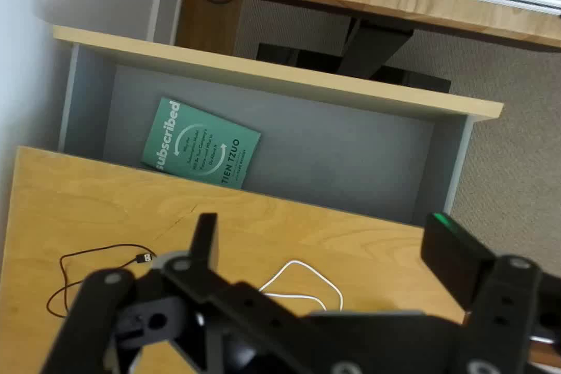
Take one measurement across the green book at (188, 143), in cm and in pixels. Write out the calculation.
Actual span ≈ 23.6 cm
Opposite edges: (150, 129), (249, 165)
Apparent span = √((249 − 150)² + (165 − 129)²) = 105 px
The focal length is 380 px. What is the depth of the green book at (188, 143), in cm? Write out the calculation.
Depth = focal length × actual span ÷ apparent span = 380 × 23.6 ÷ 105 = 85.4 cm
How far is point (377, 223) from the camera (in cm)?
61.8
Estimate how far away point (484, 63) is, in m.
1.24
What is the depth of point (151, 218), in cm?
66.6
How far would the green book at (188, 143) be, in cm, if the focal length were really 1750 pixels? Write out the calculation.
Depth = focal length × actual span ÷ apparent span = 1750 × 23.6 ÷ 105 = 393.3 cm
